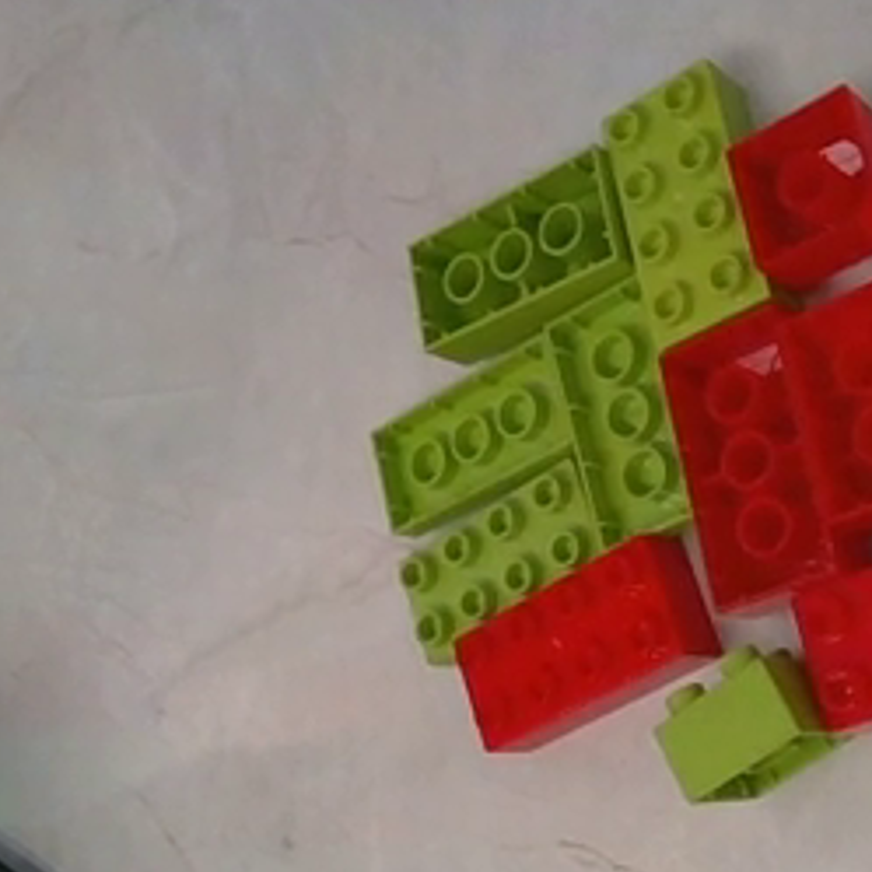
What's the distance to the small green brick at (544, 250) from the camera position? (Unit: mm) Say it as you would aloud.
three hundred forty-seven millimetres
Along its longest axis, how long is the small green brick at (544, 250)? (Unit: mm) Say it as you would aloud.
sixty millimetres
